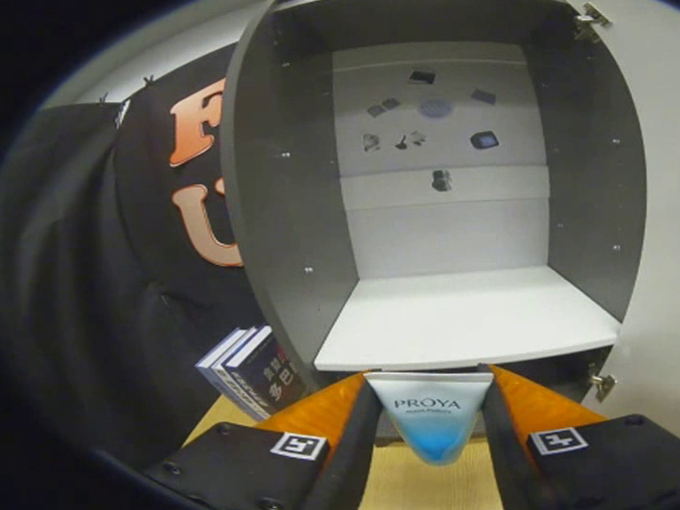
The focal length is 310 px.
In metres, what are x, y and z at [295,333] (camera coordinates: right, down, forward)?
(-0.048, 0.089, 0.304)

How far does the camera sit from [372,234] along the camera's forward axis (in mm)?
573

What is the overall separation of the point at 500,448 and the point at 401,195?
0.507 meters

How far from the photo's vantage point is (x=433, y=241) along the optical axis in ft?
1.807

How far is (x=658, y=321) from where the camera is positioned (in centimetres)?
16.8

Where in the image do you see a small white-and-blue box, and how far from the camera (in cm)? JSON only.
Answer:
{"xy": [431, 419], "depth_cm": 12.2}

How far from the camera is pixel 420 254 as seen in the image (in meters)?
0.564

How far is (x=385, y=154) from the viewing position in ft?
1.714

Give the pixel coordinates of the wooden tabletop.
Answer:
[431,501]

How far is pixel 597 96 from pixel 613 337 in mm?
343

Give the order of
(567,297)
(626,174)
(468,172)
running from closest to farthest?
(626,174) → (567,297) → (468,172)

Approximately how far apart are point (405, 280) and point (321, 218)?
0.715ft

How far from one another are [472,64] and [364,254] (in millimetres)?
463

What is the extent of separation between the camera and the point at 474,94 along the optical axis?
1.449 feet

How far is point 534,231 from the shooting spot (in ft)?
1.611

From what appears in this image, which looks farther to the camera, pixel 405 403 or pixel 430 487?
pixel 430 487

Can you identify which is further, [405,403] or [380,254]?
[380,254]

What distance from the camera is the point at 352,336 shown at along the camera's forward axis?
1.236 feet

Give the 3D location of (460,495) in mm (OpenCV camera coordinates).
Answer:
(157, 456, 328)
